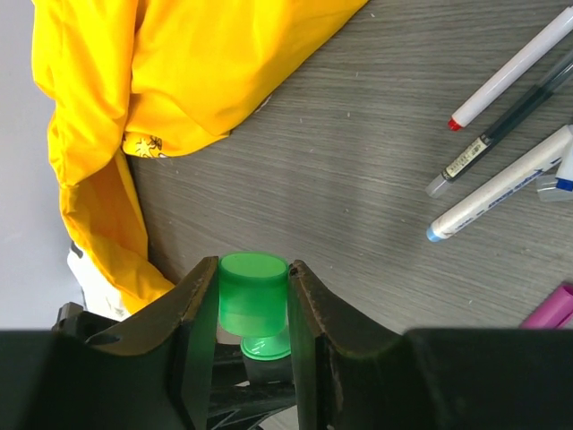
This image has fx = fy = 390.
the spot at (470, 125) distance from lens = 9.0 inches
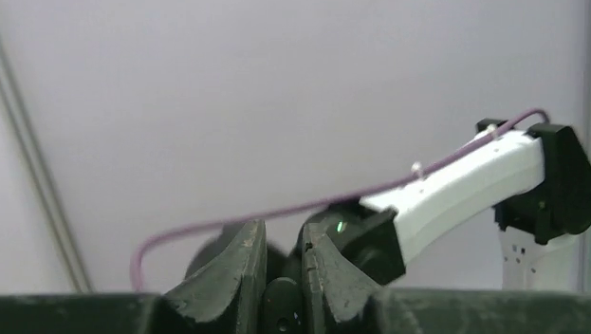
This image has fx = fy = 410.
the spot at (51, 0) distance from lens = 27.5 inches
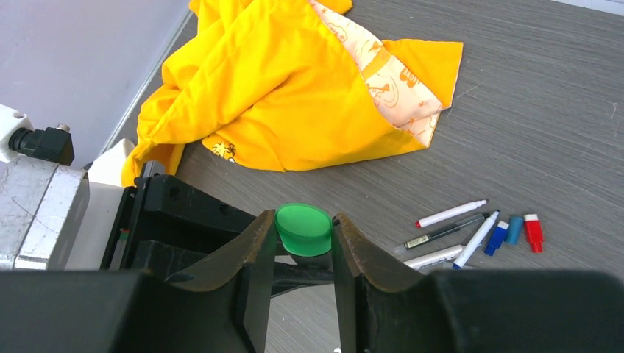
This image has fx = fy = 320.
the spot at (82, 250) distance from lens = 5.8 inches
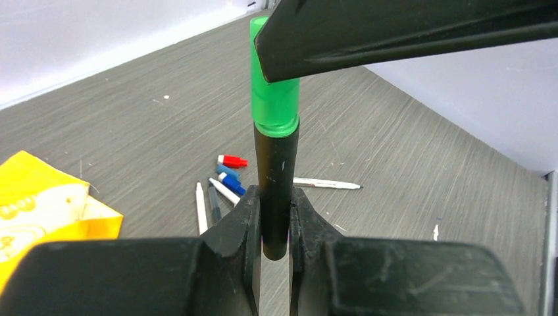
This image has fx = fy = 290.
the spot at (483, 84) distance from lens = 21.3 inches
